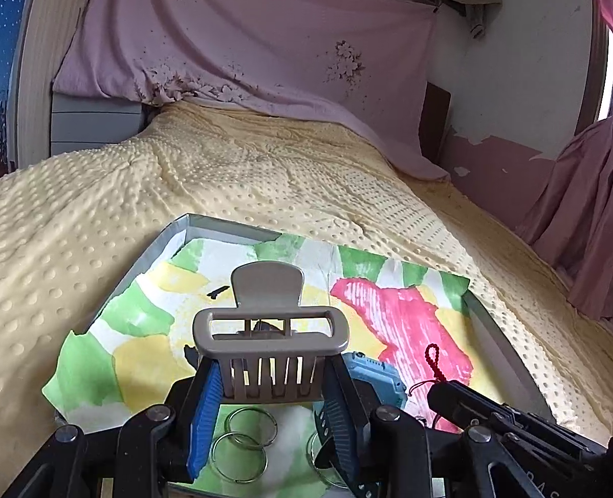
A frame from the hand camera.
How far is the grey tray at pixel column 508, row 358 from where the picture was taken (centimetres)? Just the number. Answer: 26.6
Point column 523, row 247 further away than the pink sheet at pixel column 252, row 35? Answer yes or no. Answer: No.
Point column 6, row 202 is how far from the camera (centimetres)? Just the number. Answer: 23.3
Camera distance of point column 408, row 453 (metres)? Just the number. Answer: 0.059
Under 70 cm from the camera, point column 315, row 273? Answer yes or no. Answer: Yes.
